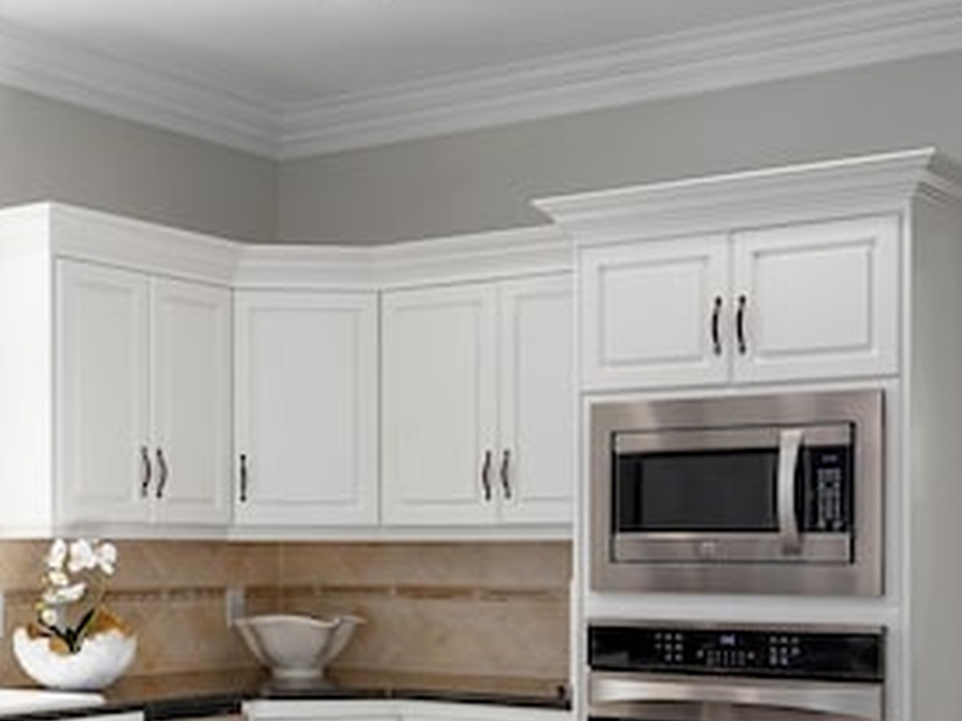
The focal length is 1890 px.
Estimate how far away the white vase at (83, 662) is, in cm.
525.8
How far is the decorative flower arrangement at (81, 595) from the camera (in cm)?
535.9
